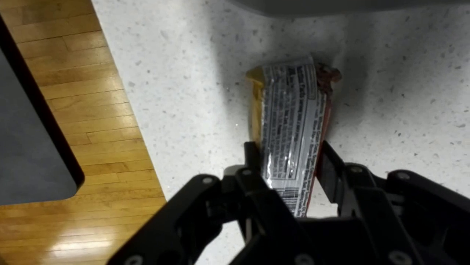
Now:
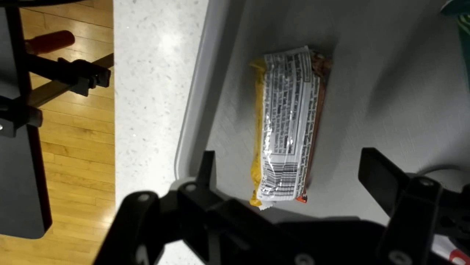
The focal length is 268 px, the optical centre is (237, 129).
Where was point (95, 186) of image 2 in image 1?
[162, 193]
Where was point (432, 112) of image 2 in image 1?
out of view
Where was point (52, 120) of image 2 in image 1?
[104, 140]
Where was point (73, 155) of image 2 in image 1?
[133, 169]
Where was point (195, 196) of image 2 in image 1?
on the gripper
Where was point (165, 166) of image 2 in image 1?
out of view
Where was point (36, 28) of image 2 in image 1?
[60, 53]
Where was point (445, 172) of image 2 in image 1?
out of view
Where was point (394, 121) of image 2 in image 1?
out of view
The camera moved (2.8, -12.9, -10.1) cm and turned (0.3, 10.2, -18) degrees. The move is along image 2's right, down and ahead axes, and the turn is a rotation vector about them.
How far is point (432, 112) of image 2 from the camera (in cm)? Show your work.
Match in image 1: out of view, so can't triangulate
Estimated depth ≈ 19.2 cm
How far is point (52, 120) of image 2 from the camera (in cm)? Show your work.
Match in image 1: (104, 140)
Lens distortion: small
Corrected for the turn = (104, 140) rotated by (-0.3, -10.2, 18) degrees = (42, 88)
Parallax in y = 88 − 120 = -32 px
Pixels from centre = 88 − 129 = -41 px
Depth = (focal length × move down − pixels from centre × move ahead) / parallax = (268 × (-12.9) − (-41) × (-10.1)) / (-32) = (-3457.2 − 414.1) / (-32) = -3871.3 / (-32) = 121.0 cm
